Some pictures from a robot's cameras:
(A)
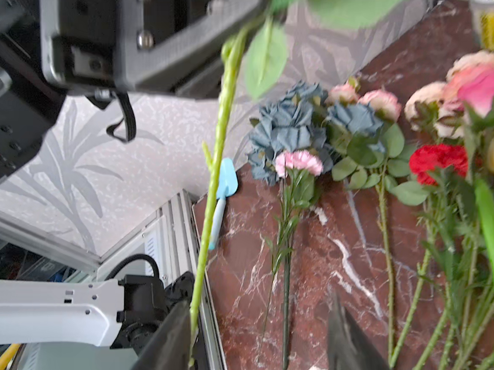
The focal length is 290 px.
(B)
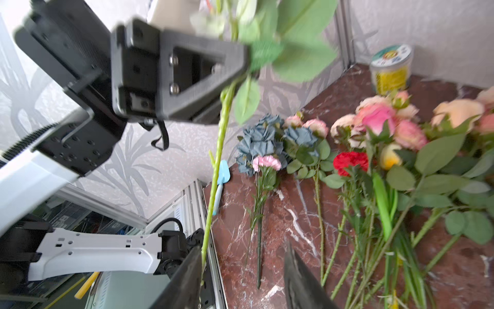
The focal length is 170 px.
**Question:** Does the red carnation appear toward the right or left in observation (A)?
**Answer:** Right.

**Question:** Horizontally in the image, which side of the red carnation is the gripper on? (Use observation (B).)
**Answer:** Left.

